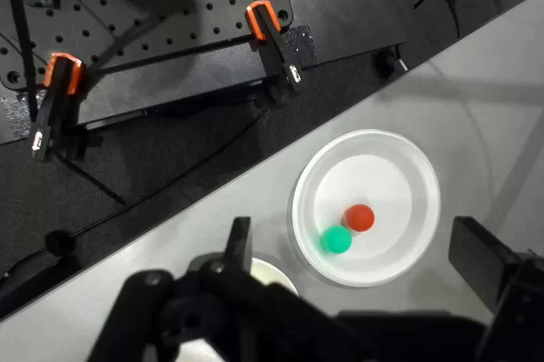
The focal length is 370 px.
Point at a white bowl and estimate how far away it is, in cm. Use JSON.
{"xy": [369, 169], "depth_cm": 53.3}
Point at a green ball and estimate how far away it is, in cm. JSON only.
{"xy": [335, 238], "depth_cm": 49.6}
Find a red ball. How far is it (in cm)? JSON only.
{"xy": [358, 215], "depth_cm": 50.2}
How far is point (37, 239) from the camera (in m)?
1.194
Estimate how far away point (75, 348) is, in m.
0.479
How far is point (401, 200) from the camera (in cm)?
54.6
